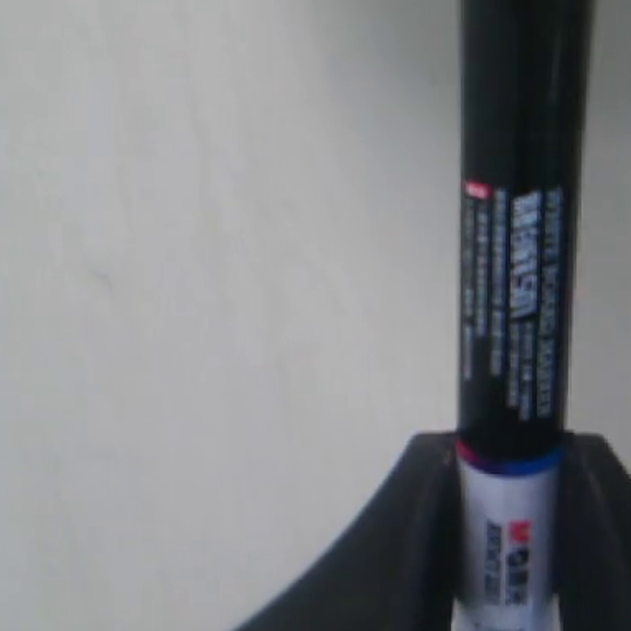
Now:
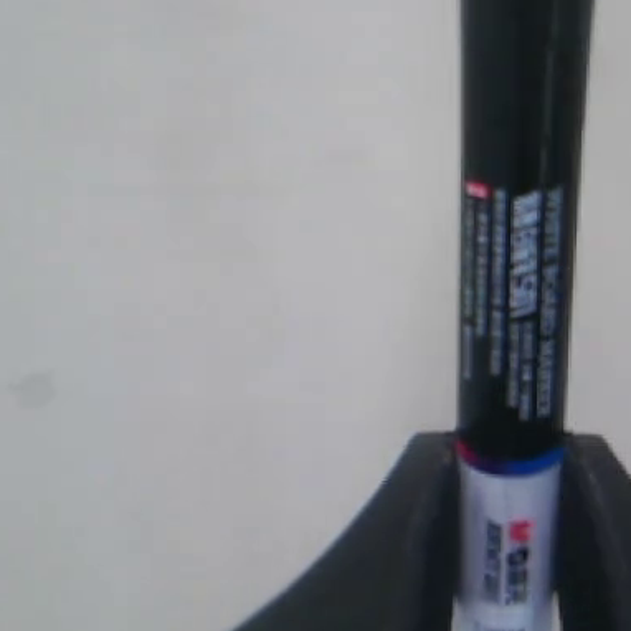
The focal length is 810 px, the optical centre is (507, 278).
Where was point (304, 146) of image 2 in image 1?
out of view
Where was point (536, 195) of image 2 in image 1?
moved
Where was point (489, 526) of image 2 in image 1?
moved
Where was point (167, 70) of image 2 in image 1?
out of view
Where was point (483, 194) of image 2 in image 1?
moved
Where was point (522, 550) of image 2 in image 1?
moved
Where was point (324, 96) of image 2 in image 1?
out of view
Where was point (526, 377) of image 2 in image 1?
moved
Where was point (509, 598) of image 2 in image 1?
moved
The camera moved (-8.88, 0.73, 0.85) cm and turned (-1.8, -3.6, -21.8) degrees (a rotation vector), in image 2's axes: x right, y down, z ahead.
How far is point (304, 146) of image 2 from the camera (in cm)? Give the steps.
Match in image 1: out of view, so can't triangulate
Depth by eye ≈ 16.0 cm
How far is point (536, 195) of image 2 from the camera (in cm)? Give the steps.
Match in image 1: it moved, so can't triangulate
Depth by eye ≈ 8.4 cm
